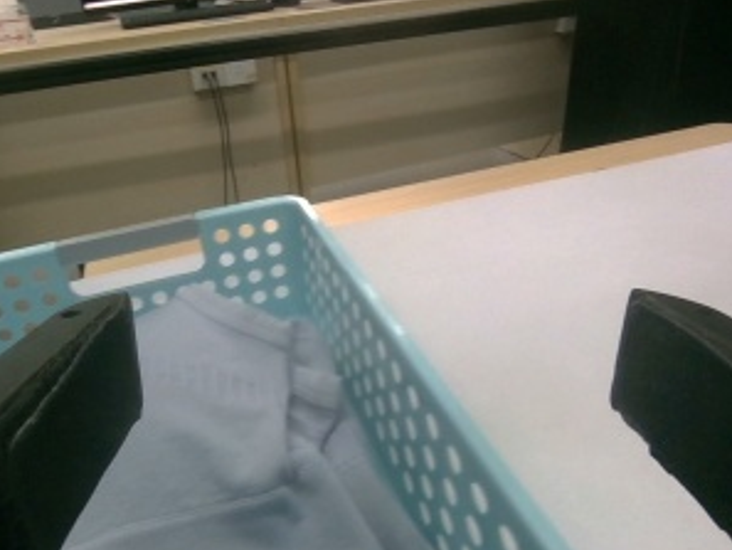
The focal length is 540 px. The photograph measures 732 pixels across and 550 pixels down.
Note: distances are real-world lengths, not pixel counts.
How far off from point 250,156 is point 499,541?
144.9 centimetres

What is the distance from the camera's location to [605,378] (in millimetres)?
304

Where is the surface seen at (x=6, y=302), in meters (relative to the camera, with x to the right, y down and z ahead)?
(-0.205, 0.015, 0.287)

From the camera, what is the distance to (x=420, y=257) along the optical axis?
1.395ft

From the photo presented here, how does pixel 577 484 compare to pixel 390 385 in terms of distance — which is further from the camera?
pixel 577 484

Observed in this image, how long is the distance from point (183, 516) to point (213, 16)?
1.62 metres

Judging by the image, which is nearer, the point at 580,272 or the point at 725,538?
the point at 725,538

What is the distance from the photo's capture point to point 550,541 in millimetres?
133

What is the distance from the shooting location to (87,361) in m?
0.07

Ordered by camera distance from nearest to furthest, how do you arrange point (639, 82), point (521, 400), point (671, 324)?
point (671, 324)
point (521, 400)
point (639, 82)

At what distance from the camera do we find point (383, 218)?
19.18 inches

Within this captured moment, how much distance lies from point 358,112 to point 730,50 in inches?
36.29

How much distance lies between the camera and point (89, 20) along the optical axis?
4.967ft

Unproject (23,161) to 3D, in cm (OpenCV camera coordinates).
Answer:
(-83.3, -27.7, 123.4)

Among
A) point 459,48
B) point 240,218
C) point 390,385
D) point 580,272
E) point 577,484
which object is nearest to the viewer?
point 390,385

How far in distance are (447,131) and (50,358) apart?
1797 mm

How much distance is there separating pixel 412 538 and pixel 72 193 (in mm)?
1394

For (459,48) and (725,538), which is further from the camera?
(459,48)

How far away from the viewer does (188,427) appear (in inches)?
8.10

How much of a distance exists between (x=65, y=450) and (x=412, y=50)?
5.502 ft

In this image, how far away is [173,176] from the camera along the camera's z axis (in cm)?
141.5

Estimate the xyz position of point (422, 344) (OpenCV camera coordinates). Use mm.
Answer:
(34, 43, 334)

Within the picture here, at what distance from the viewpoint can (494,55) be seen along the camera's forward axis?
67.64 inches
